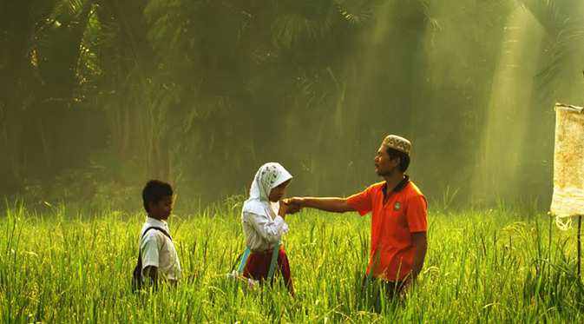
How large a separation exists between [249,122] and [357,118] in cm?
247

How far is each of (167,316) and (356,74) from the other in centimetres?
2620

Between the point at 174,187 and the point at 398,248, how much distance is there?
27773 millimetres

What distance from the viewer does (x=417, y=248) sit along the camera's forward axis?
11628mm

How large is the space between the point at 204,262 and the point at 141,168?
119ft

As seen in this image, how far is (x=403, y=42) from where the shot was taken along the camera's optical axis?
1414 inches

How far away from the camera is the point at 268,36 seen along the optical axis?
35852mm

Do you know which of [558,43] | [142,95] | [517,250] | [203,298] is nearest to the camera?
[203,298]

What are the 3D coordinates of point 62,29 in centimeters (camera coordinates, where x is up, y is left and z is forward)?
(322, 556, 4583)

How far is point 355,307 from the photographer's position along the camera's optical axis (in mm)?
12152

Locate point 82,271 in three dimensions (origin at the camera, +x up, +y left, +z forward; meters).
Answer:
(-0.76, 1.46, 13.15)

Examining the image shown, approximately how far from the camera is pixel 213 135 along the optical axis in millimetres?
35527

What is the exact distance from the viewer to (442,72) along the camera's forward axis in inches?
1504

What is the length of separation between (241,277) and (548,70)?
22144 mm

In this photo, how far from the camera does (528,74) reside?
40754mm

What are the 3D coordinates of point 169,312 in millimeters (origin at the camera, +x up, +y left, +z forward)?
(-867, 706, 10905)

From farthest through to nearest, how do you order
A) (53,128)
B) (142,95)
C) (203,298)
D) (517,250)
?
(53,128) → (142,95) → (517,250) → (203,298)

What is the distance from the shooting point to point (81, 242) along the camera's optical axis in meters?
15.7

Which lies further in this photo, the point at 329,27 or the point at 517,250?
the point at 329,27

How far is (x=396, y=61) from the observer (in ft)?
120

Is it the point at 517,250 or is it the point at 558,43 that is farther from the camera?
the point at 558,43

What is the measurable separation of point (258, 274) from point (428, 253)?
4.75 meters

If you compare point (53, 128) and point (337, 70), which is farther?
point (53, 128)
